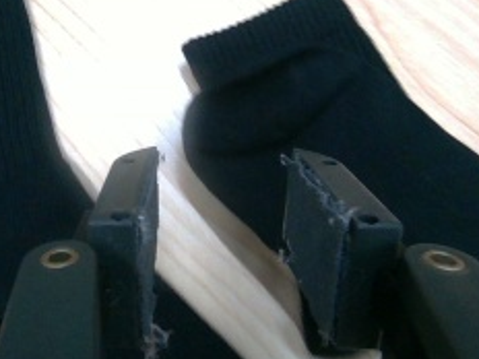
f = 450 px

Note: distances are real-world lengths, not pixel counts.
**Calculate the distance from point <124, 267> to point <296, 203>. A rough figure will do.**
42 millimetres

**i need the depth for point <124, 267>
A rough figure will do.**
73 millimetres

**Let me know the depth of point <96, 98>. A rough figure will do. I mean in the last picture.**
166 millimetres

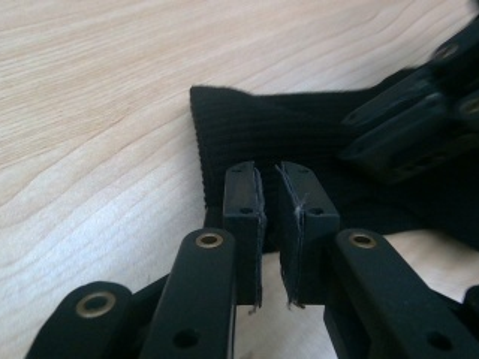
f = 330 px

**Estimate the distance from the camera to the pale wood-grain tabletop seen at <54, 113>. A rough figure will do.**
148 millimetres

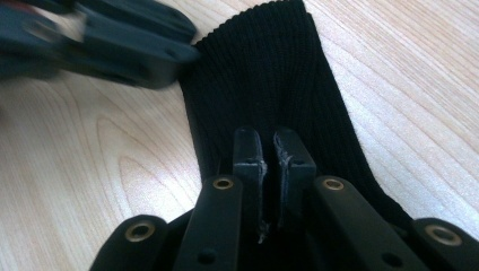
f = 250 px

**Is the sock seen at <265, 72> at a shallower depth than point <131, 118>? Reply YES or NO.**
YES

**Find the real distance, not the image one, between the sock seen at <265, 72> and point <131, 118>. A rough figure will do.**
78 millimetres

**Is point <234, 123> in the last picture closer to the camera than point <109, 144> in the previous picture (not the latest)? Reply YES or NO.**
YES

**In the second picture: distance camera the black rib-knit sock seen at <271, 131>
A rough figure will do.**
113 millimetres

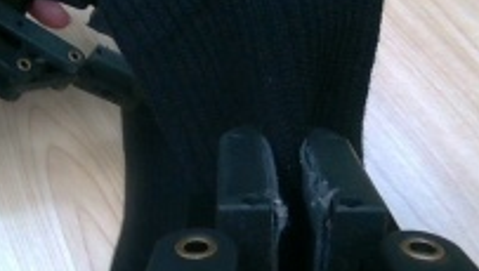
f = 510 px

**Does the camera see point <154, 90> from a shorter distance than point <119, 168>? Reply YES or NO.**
YES

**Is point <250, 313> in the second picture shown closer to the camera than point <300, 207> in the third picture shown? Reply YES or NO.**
NO

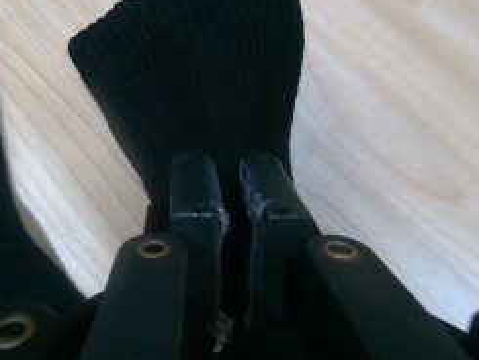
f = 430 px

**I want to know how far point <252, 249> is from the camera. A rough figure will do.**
81 millimetres

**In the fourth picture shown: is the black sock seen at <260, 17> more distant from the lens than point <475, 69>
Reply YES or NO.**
NO

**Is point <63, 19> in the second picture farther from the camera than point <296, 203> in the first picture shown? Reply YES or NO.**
YES

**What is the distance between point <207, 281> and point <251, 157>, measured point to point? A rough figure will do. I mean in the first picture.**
45 millimetres

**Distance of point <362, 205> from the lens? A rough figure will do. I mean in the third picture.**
61 millimetres

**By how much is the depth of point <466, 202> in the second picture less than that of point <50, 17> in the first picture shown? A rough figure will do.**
50 millimetres

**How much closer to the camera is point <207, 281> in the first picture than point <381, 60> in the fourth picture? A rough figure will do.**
117 millimetres

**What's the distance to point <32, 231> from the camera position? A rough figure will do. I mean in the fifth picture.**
164 millimetres

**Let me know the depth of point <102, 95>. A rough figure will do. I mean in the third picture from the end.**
140 millimetres

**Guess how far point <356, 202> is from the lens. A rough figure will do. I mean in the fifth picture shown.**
181 millimetres

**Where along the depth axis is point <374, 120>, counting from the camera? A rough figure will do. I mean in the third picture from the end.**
112 millimetres

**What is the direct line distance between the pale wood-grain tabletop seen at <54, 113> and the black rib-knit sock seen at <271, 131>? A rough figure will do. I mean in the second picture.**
103 millimetres

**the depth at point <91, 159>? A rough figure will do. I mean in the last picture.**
174 millimetres

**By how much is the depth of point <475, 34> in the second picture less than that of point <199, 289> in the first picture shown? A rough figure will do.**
48 millimetres

